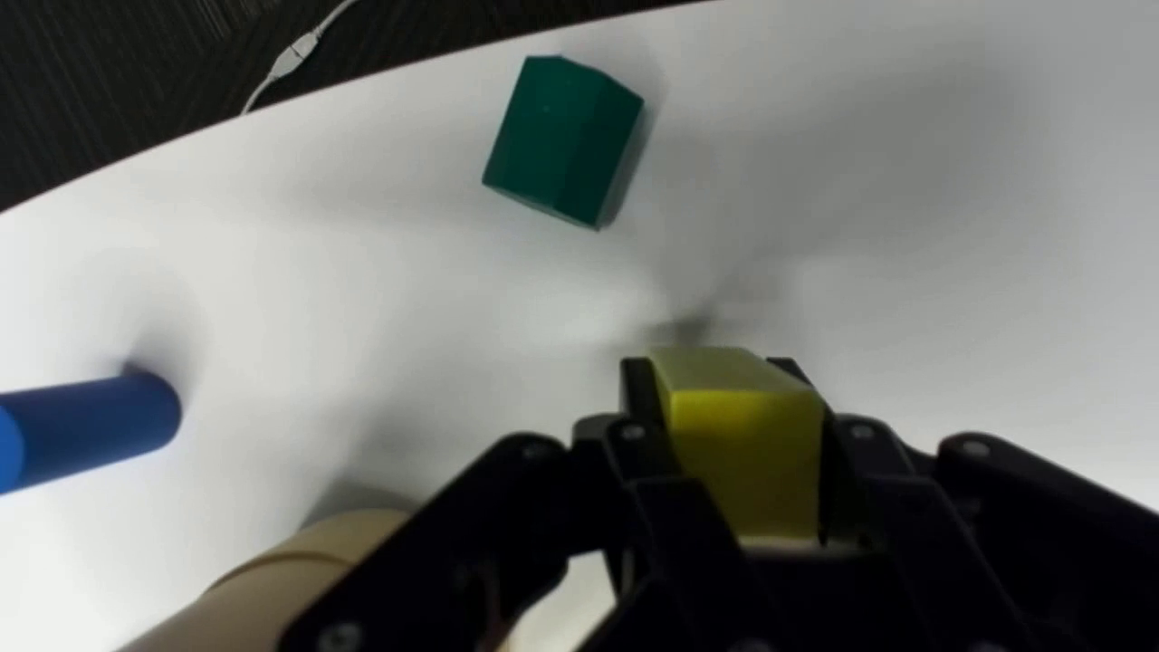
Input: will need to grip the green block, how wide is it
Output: Roughly 3.7 centimetres.
